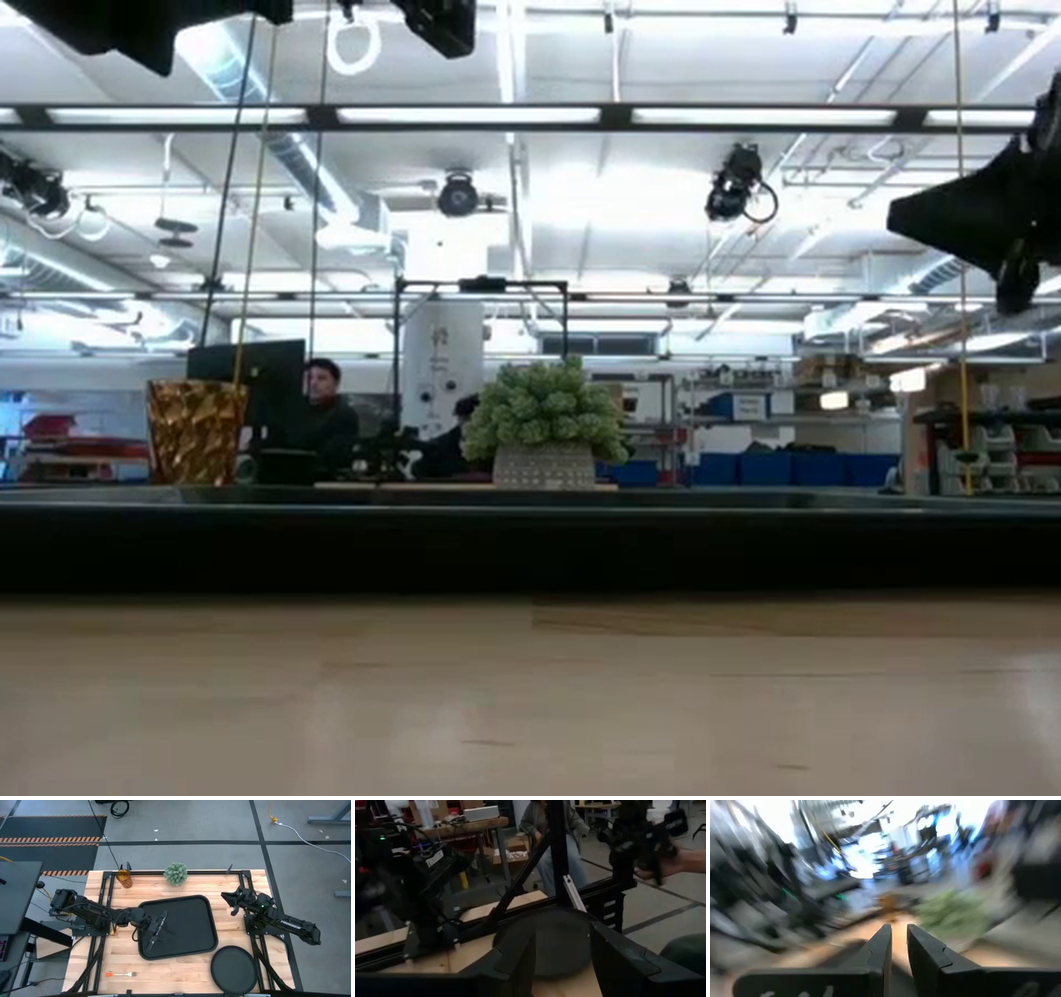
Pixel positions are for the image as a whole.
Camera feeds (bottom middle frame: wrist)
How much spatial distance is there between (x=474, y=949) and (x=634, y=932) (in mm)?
1759

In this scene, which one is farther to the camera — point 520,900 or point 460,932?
point 520,900

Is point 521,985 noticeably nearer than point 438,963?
Yes

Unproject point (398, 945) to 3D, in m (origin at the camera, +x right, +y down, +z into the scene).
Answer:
(-0.329, 0.117, 0.584)

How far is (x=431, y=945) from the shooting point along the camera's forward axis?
0.550 metres

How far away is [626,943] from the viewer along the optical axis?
0.255 ft

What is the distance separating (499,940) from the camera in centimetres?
52.9

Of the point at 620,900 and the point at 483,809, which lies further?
the point at 483,809

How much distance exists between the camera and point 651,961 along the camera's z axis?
6.4 centimetres

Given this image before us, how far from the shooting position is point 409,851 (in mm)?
492

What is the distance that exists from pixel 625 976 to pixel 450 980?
2.18 inches

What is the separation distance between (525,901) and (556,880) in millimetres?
152

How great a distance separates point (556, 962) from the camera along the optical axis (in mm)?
448

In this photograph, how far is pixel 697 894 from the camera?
2396mm

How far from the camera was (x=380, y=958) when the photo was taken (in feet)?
1.795

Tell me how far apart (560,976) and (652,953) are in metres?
0.377

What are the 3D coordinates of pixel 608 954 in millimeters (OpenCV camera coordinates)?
(29, 21, 82)
